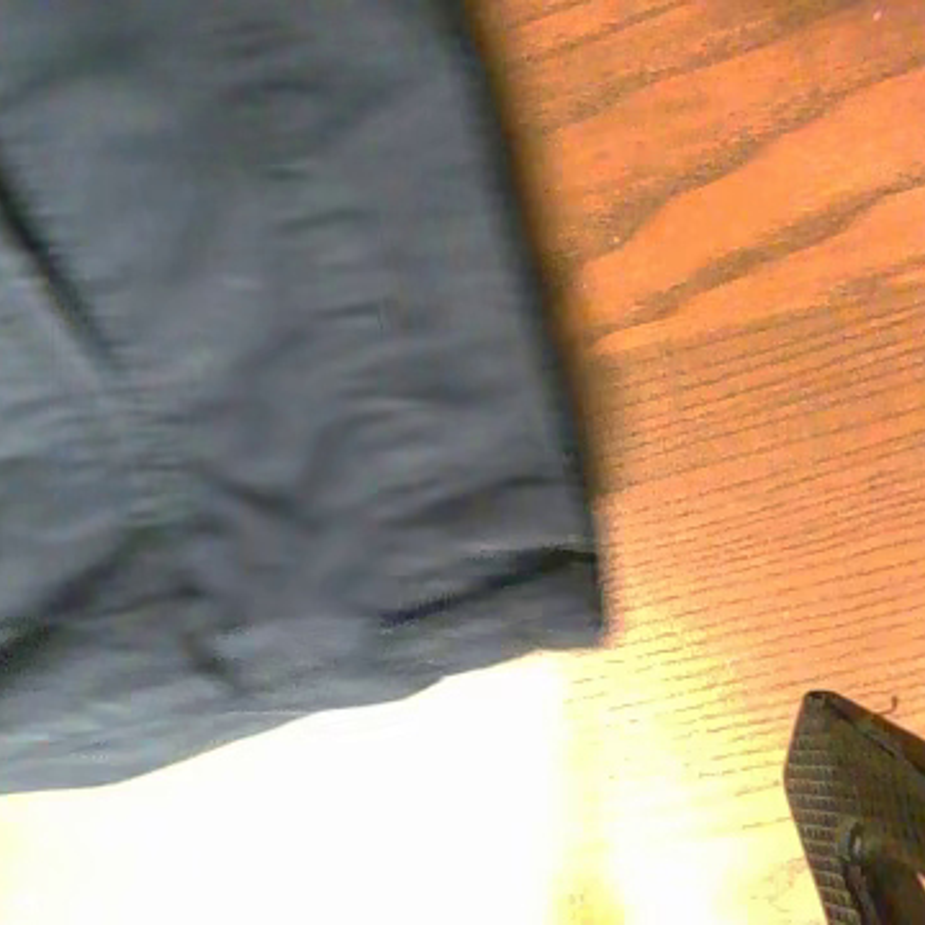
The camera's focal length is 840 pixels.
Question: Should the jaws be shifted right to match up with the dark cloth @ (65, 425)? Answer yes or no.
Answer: no

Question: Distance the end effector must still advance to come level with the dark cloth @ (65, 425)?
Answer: around 13.1 centimeters

